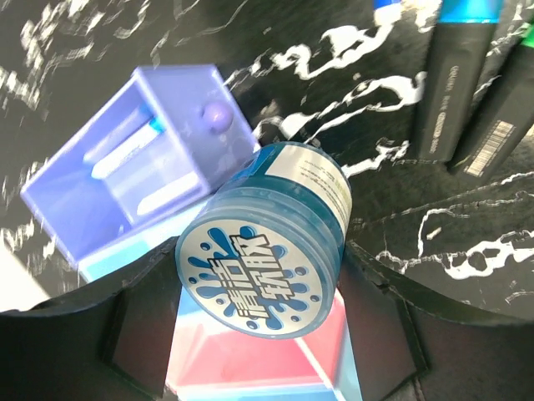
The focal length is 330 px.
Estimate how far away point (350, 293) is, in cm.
12.7
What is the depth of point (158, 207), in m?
0.288
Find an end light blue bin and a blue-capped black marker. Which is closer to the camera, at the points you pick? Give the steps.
End light blue bin: at (89, 179), depth ~ 29.4 cm
Blue-capped black marker: at (465, 25), depth ~ 15.8 cm
Comparison: 15.8 < 29.4
Answer: blue-capped black marker
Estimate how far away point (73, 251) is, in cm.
26.4
